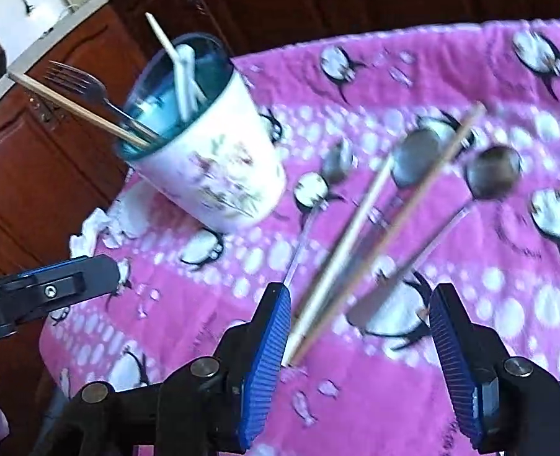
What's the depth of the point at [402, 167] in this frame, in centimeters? 28 centimeters
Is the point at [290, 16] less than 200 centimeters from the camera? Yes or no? yes
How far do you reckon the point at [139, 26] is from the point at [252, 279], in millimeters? 1241 millimeters
